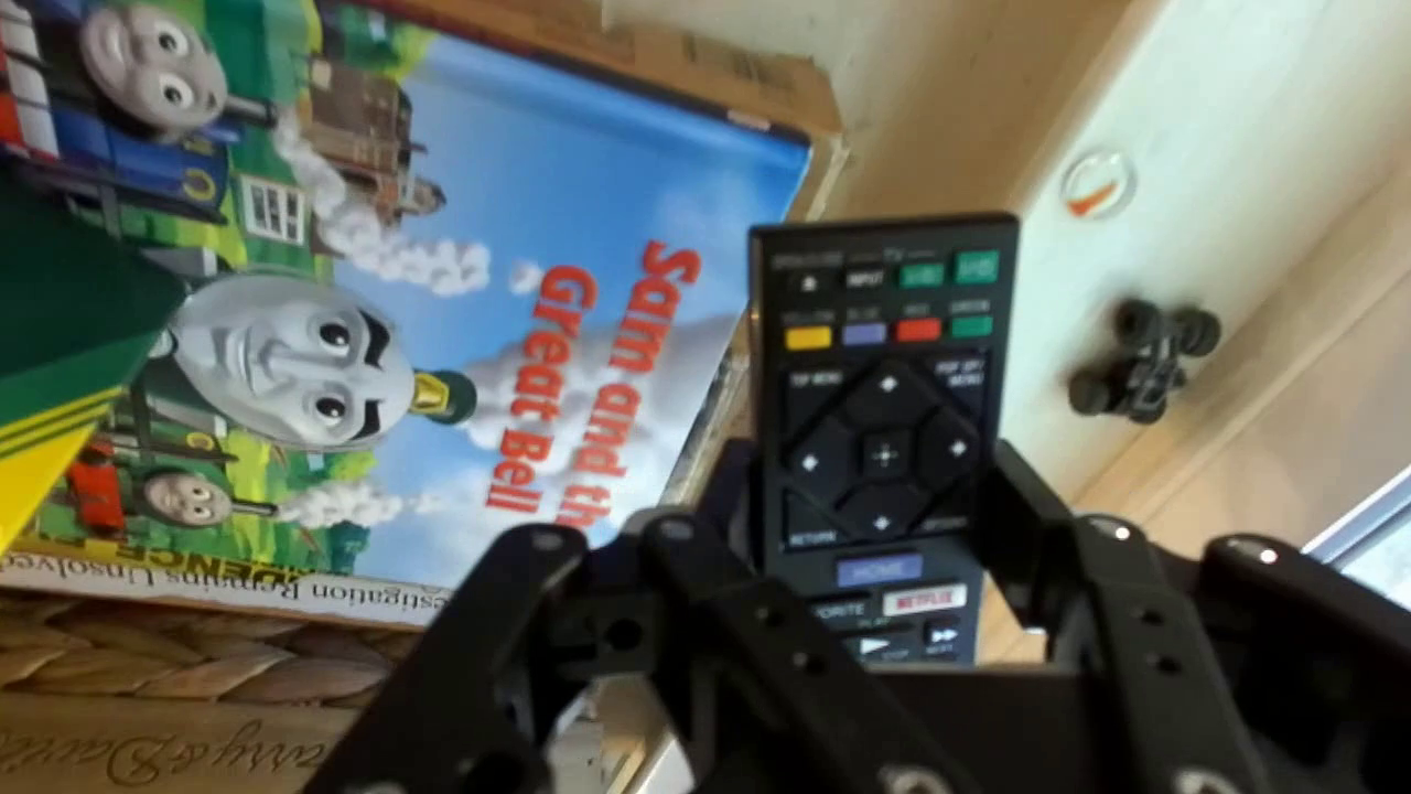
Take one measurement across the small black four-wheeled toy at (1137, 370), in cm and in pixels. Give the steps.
Real size ≈ 3.5 cm
Edges: (1108, 415), (1179, 306)
Size in the image = √((1179 − 1108)² + (415 − 306)²) = 130 px
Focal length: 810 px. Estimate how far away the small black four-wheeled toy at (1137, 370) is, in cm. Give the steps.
Distance from the camera = focal length × real size / size in the image = 810 × 3.5 / 130 = 21.8 cm
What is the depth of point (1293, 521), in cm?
22.2
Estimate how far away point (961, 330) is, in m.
0.139
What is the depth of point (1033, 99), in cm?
25.4
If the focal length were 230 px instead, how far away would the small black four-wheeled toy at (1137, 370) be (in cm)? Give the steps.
Distance from the camera = focal length × real size / size in the image = 230 × 3.5 / 130 = 6.2 cm
